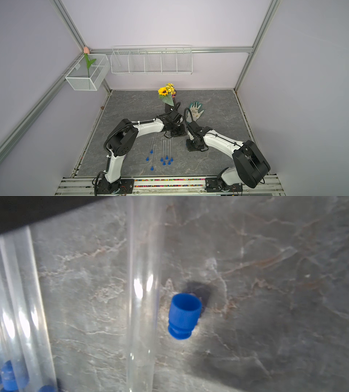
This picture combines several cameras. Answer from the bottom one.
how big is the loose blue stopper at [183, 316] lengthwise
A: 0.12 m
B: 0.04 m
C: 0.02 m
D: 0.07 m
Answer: C
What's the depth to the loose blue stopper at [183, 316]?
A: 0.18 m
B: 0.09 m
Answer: B
